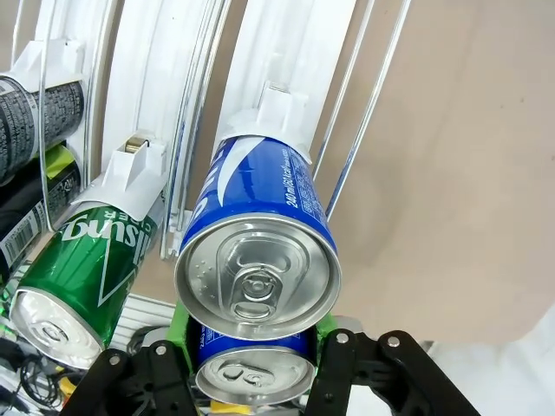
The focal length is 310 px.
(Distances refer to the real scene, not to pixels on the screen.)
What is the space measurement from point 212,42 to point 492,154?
0.779 feet

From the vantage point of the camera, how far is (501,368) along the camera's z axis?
1.140 meters

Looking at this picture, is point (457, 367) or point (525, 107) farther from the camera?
point (457, 367)

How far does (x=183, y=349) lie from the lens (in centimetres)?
10.1

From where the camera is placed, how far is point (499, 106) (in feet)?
0.667

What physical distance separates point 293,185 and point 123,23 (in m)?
0.164

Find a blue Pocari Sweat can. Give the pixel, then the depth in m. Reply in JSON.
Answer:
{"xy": [252, 373], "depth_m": 0.112}

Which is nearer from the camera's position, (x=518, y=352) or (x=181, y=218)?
(x=181, y=218)

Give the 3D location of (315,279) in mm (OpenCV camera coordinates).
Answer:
(11, 20, 98)

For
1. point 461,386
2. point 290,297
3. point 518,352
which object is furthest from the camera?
point 461,386

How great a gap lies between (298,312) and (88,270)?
0.089m

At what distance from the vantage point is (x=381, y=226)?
256 millimetres

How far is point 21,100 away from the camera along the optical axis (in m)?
0.112

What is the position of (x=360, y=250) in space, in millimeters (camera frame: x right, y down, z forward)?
(70, 29, 268)

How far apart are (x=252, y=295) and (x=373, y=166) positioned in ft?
0.542

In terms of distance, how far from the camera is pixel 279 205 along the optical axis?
90 millimetres

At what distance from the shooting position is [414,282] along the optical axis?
292 millimetres

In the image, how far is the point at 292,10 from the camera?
0.165m
